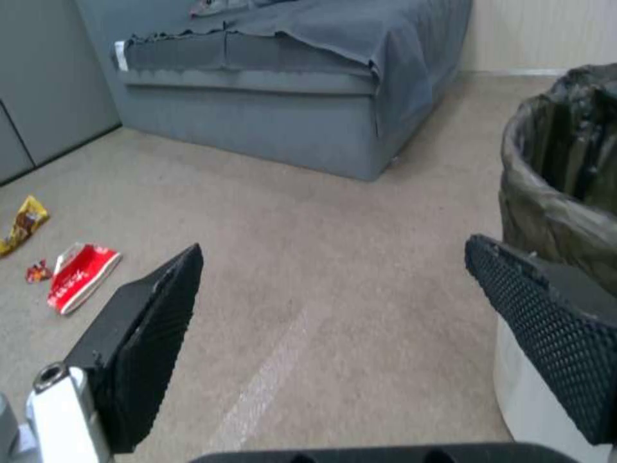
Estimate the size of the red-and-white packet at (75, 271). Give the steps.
Real span ~ 10.9 cm
Opposite edges: (58, 256), (95, 288)
Span in pixels = sqrt((95 - 58)**2 + (288 - 256)**2) = 49 px
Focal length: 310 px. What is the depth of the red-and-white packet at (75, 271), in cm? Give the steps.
Depth = focal length * real span / span in pixels = 310 * 10.9 / 49 = 69.0 cm
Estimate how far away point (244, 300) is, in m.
0.582
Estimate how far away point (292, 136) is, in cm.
89.3
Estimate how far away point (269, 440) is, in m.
0.400
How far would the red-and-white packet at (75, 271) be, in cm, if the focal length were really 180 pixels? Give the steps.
Depth = focal length * real span / span in pixels = 180 * 10.9 / 49 = 40.0 cm
